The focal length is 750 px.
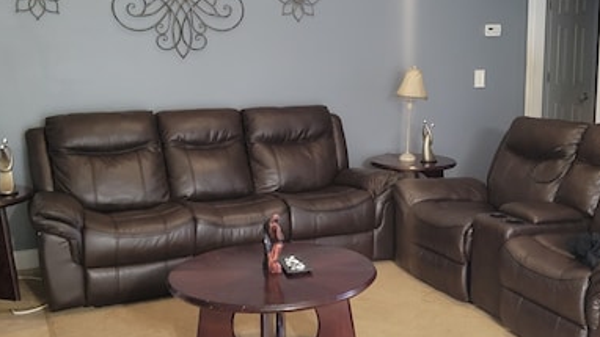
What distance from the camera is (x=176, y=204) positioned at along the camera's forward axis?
167 inches

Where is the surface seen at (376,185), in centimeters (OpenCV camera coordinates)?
(47, 11, 457)

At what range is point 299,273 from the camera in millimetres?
2970

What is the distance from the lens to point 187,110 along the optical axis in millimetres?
4685

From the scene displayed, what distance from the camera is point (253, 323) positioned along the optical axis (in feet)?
12.1

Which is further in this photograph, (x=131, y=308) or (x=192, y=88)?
(x=192, y=88)

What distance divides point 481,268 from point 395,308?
491 mm

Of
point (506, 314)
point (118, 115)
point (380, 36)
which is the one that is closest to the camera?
point (506, 314)

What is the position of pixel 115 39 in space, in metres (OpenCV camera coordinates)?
(-1.12, -0.79, 4.64)

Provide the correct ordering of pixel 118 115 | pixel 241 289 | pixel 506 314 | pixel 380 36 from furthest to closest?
pixel 380 36
pixel 118 115
pixel 506 314
pixel 241 289

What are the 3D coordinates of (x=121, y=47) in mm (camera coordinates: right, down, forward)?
(-1092, -744, 4664)

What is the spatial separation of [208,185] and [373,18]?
5.79 ft

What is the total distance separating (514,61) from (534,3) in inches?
18.5

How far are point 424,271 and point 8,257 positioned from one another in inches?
87.4

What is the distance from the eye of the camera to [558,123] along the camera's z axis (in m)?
4.23

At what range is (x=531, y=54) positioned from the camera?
227 inches

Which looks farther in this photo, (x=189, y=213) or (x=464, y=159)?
(x=464, y=159)

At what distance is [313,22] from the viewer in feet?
16.8

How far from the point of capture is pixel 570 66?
5.79 metres

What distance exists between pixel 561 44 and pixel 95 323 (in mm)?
4087

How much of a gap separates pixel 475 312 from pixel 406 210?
0.82 m

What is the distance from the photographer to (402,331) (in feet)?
11.7

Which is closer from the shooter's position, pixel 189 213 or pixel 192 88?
pixel 189 213
